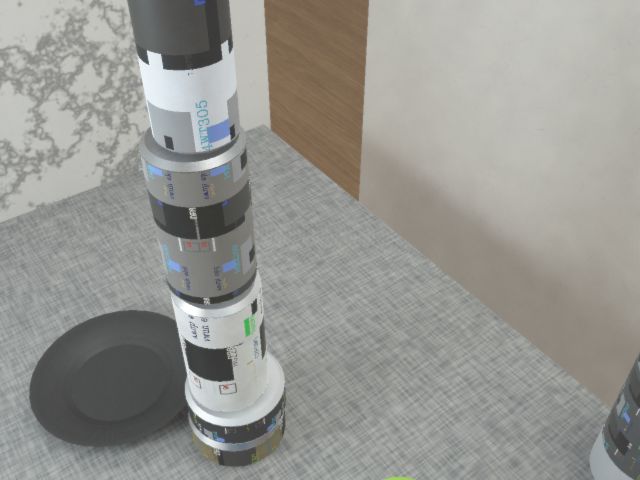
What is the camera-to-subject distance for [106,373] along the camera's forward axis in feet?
2.191

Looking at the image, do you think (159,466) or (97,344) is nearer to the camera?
(159,466)

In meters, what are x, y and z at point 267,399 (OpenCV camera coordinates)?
(-0.044, 0.132, 0.567)

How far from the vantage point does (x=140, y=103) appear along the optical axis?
86.8 centimetres

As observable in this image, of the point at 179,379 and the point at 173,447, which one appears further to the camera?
the point at 179,379

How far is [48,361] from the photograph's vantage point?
0.664m

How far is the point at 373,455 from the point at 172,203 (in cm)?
31.7

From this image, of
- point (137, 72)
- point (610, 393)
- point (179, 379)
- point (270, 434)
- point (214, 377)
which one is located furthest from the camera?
point (610, 393)

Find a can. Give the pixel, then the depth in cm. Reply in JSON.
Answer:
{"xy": [202, 219], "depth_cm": 42.4}

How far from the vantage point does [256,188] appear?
0.895m

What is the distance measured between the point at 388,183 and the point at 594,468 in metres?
0.669

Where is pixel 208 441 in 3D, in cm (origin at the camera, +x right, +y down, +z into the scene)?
(-9.4, 17.1, 58.0)

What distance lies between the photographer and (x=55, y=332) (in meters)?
0.712

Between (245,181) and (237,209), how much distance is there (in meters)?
0.019

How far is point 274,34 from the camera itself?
120.54 inches

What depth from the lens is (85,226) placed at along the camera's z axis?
0.838 metres

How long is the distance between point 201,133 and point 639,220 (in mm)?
588

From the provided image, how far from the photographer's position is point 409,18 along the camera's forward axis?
0.969m
